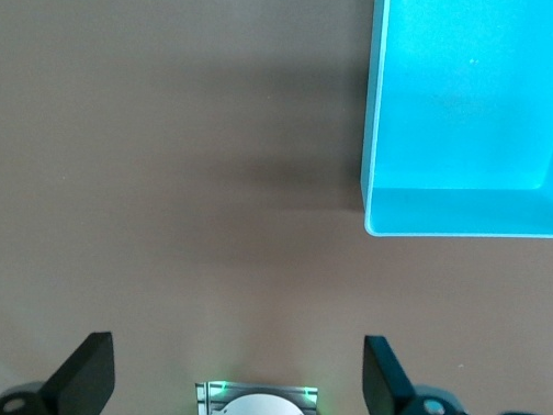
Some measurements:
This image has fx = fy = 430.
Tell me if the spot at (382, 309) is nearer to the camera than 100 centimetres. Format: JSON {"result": true}
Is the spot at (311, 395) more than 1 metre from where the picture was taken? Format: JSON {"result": false}
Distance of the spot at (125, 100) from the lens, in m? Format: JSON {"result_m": 0.480}
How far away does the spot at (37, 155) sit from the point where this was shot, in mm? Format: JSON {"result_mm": 513}
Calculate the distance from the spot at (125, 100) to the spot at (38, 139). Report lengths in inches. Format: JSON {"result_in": 4.9}
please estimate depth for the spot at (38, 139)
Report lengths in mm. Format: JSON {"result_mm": 504}
